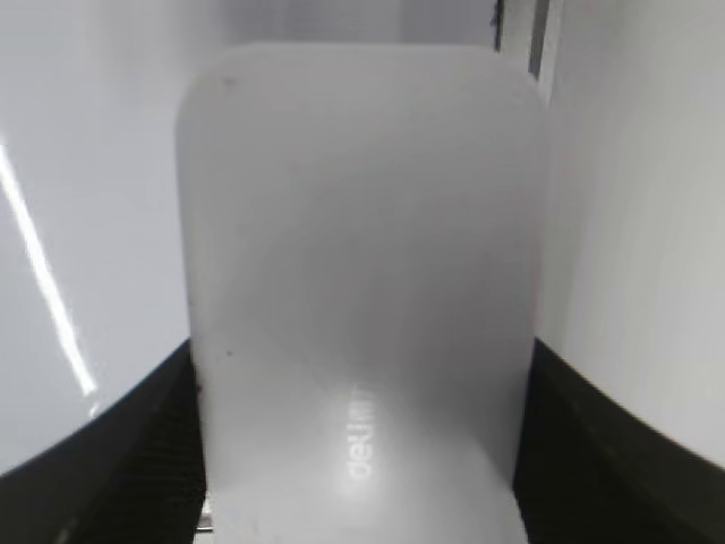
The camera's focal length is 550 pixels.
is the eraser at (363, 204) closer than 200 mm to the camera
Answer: yes
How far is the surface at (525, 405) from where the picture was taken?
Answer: ~101 mm
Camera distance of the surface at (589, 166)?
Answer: ~189 mm
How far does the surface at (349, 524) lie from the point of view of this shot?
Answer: ~112 mm
